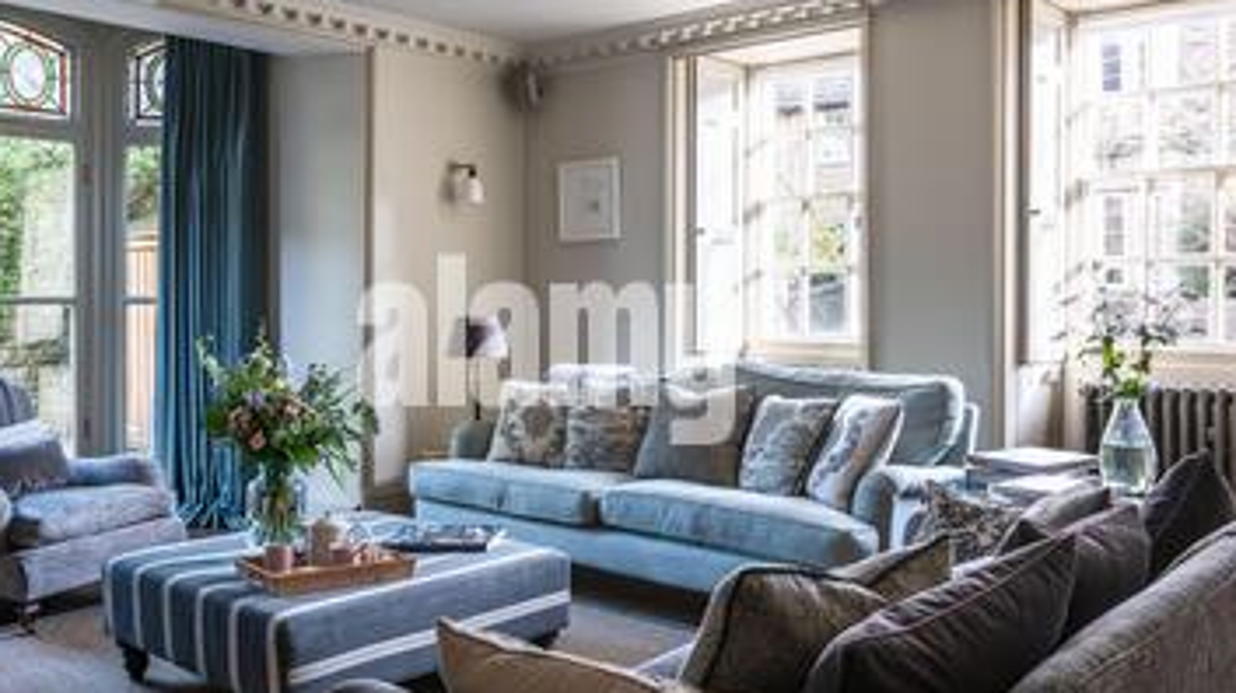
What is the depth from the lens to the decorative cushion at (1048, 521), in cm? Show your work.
Edges: (998, 546), (1112, 493)
Actual span across the line of sight ≈ 26.7 cm
Apparent span = √((1112 - 998)² + (546 - 493)²) = 126 px
Focal length ≈ 1130 px
Distance from the camera = focal length × actual span / apparent span = 1130 × 26.7 / 126 = 239.5 cm
